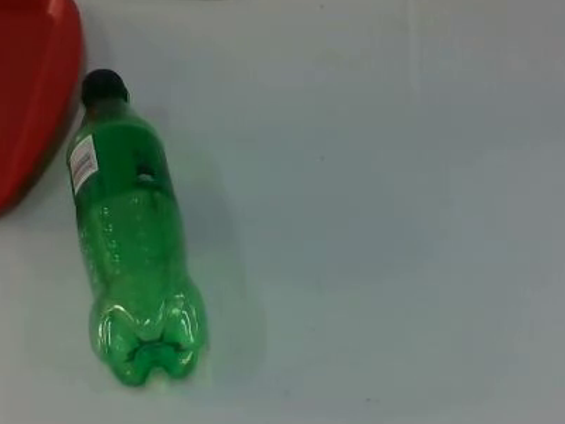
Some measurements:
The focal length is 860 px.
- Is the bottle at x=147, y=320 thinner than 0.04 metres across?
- Nope.
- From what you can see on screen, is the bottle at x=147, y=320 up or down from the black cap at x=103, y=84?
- Down.
